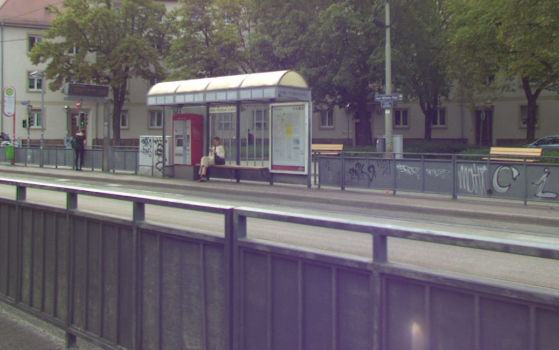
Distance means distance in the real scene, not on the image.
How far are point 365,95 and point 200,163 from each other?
17.2 metres

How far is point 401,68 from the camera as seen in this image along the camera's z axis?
24.5 m

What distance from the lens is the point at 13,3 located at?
145ft

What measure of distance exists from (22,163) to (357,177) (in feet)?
58.2

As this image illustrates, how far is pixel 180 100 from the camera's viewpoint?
1526 cm

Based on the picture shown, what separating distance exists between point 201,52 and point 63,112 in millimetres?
19405

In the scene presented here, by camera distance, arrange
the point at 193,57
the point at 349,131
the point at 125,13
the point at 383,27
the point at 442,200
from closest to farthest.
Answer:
the point at 442,200, the point at 383,27, the point at 193,57, the point at 125,13, the point at 349,131

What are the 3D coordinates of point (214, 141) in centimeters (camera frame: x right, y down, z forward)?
(-195, -98, 1604)

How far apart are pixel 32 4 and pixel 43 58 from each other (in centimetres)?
1025

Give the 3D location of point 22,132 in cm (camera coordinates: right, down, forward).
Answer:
(-2091, -336, 4310)

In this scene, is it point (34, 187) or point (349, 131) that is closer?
point (34, 187)

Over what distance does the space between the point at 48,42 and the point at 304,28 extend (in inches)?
998

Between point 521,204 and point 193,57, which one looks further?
point 193,57

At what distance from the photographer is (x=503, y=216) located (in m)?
9.12

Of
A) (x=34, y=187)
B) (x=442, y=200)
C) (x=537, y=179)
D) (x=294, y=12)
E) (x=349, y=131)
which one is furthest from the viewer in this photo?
(x=349, y=131)

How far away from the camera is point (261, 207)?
1104 cm

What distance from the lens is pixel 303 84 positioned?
1375 centimetres

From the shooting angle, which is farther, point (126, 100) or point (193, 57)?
point (126, 100)

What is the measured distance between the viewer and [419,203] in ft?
33.7

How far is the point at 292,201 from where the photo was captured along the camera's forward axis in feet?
38.4

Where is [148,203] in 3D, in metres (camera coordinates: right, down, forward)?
(-2.88, 0.60, 11.85)

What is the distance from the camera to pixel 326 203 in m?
11.4

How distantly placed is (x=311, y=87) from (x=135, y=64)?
2635 cm
